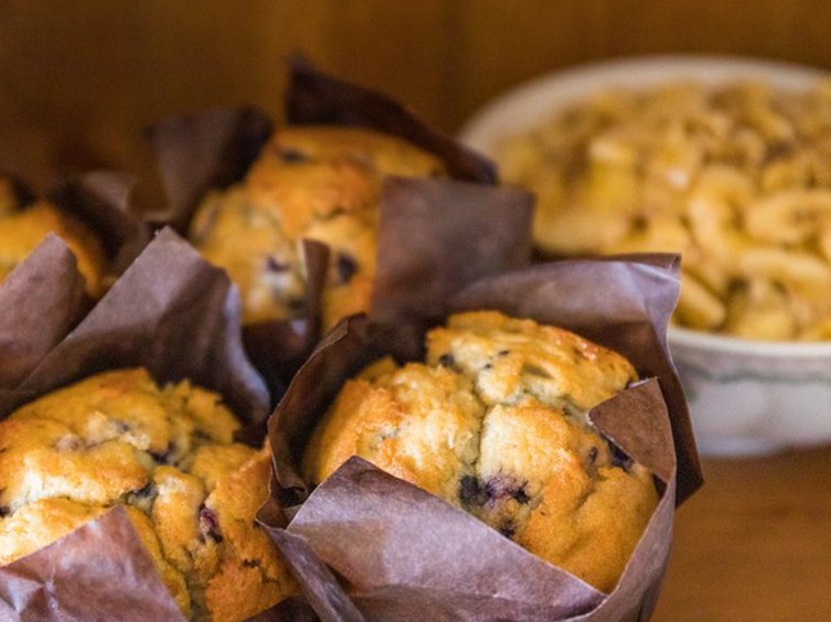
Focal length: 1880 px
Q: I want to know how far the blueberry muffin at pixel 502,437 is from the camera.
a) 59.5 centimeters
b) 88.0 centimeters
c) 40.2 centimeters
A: c)
